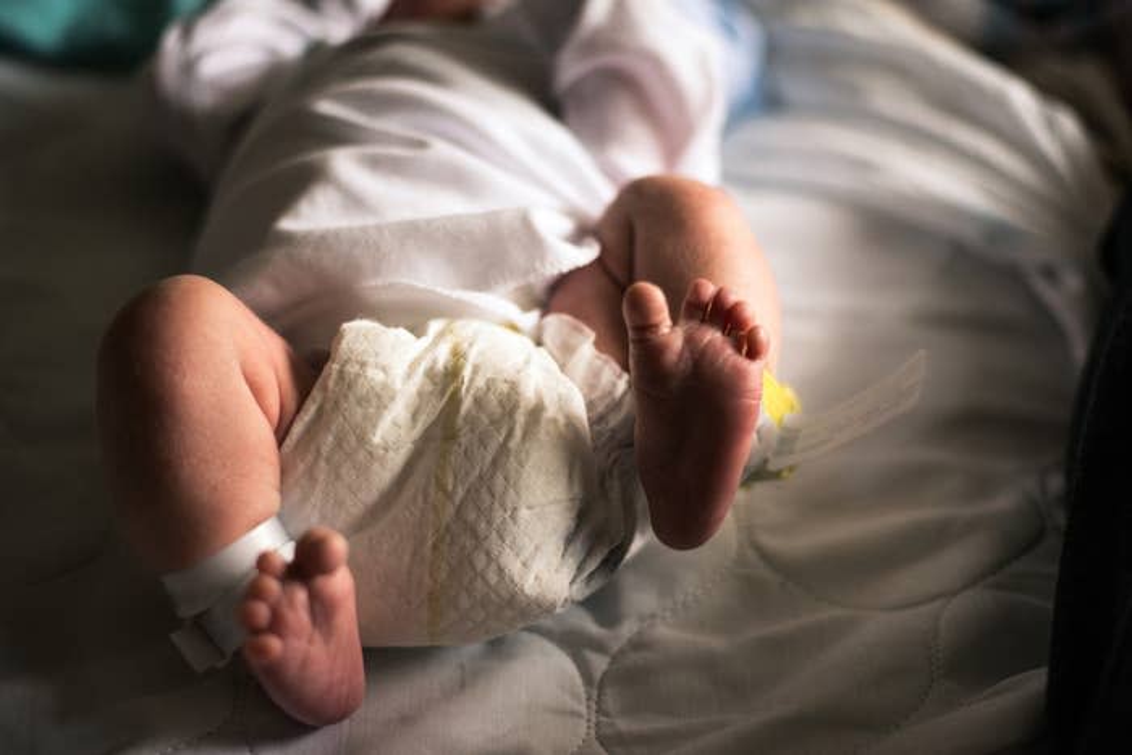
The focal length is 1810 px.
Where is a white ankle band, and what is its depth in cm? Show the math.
Location: (220, 595)
Endpoints: (183, 655), (272, 518)
Size in pixels = sqrt((272 - 183)^2 + (655 - 518)^2) = 163 px
Real size: about 4.7 cm
Depth = focal length * real size / size in pixels = 1810 * 4.7 / 163 = 52.2 cm
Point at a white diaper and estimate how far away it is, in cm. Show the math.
Location: (468, 476)
Endpoints: (283, 469), (636, 479)
Size in pixels = sqrt((636 - 283)^2 + (479 - 469)^2) = 353 px
Real size: about 10.5 cm
Depth = focal length * real size / size in pixels = 1810 * 10.5 / 353 = 53.8 cm
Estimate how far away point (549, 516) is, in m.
0.540
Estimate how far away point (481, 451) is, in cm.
53.8
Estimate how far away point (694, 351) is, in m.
0.527
